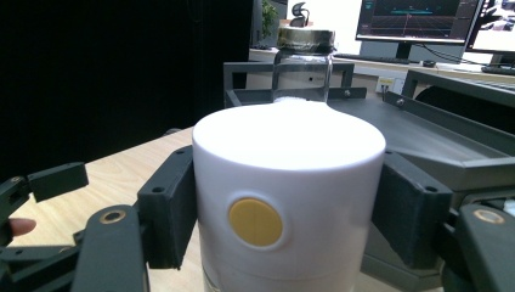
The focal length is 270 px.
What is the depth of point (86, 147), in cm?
128.6
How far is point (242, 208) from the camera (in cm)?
7.0
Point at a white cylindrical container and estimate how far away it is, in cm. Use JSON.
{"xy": [288, 155], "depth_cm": 6.9}
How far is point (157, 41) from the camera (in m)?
1.484
